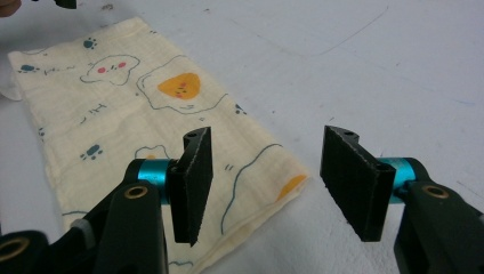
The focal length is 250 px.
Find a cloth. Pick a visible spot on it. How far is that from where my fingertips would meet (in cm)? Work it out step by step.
Where the fingertips would meet: pixel (261, 151), depth ≈ 11.2 cm
Cloth: pixel (118, 94), depth ≈ 22.8 cm
Forward = object depth - fingertip depth = 22.8 - 11.2 = 11.6 cm
Right of the fingertips ≈ -12.3 cm
Down from the fingertips ≈ -4.6 cm
Distance = √(forward² + right² + down²) = √(11.6² + (-12.3)² + (-4.6)²) = 17.5 cm
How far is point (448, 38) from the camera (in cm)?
22.8
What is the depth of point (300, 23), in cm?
26.9
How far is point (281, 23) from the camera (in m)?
0.274
